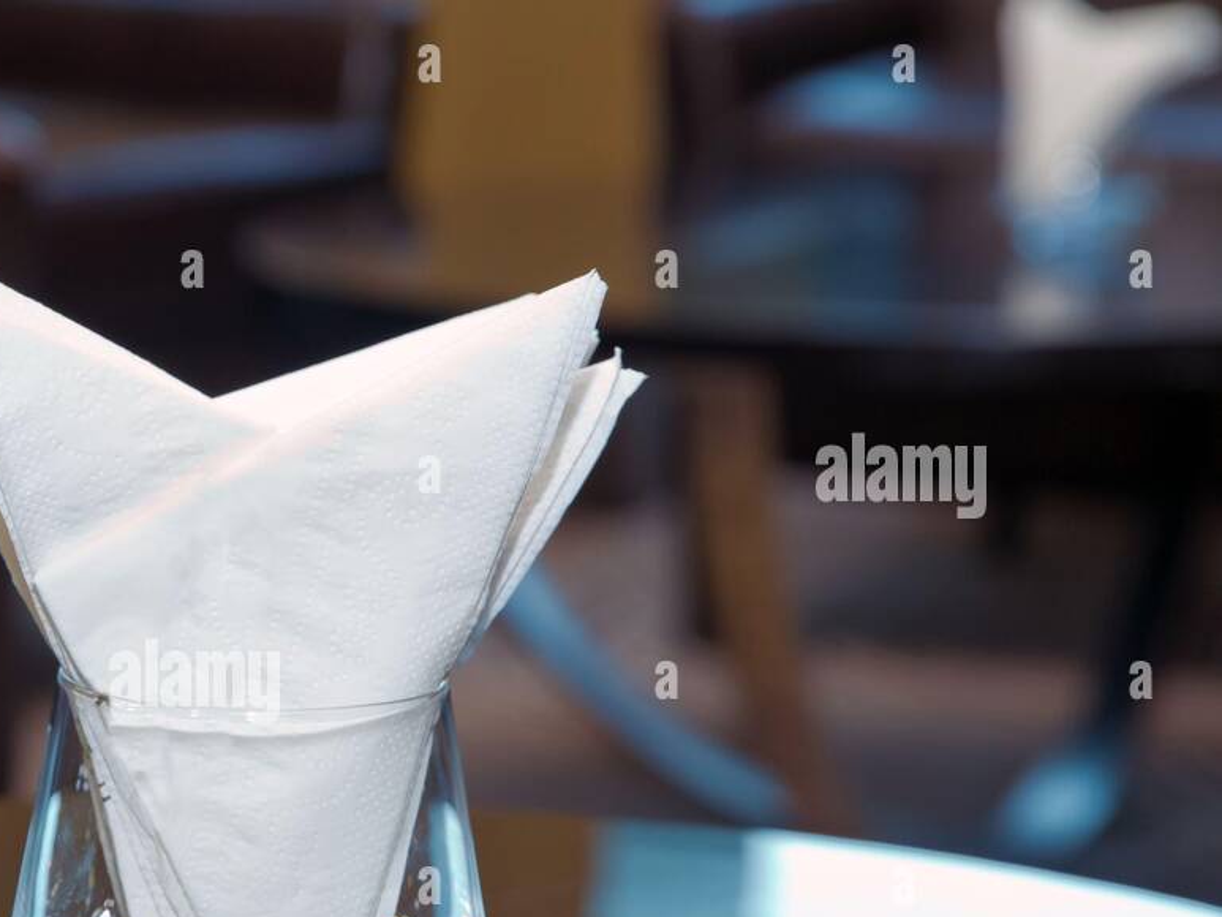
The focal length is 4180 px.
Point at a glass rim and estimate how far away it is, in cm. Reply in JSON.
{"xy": [250, 712], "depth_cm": 73.0}
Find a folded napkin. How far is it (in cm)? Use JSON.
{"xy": [274, 582], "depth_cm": 72.8}
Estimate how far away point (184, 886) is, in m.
0.74
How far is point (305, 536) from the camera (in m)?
0.73
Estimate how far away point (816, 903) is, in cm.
94.9
